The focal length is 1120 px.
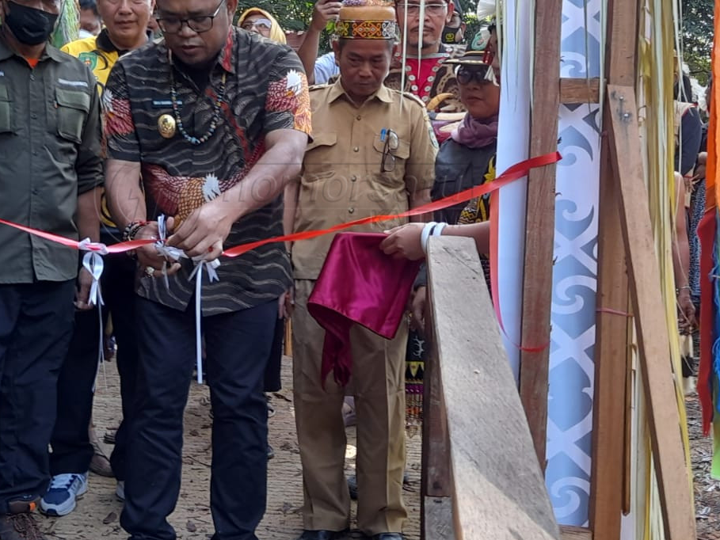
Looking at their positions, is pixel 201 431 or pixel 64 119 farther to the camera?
pixel 201 431

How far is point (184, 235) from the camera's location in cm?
295

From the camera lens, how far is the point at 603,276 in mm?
2822

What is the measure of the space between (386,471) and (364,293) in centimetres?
82

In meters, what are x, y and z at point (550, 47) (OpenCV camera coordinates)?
(0.47, -0.55, 2.75)

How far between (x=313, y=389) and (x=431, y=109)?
185 cm

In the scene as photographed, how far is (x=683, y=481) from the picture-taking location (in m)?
2.29

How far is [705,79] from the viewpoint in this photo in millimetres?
10263

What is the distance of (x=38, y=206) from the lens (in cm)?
339

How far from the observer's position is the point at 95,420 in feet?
16.6

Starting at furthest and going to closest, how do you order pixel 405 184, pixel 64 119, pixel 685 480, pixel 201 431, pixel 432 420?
pixel 201 431
pixel 405 184
pixel 64 119
pixel 432 420
pixel 685 480

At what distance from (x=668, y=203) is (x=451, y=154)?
1454 millimetres

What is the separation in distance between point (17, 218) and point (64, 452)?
3.40 feet

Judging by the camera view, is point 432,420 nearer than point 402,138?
Yes

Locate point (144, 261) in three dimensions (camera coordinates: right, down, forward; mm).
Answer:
(-604, -23, 3108)

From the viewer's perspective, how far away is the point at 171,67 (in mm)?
3156

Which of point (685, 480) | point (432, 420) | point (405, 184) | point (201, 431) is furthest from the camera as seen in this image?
point (201, 431)

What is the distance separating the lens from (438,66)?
212 inches

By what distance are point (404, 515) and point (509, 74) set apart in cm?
164

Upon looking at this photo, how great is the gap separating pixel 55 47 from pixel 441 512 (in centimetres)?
208

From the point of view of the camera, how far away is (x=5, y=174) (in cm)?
334

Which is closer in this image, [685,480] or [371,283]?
[685,480]

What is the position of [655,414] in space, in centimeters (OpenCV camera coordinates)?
(60, 29, 236)
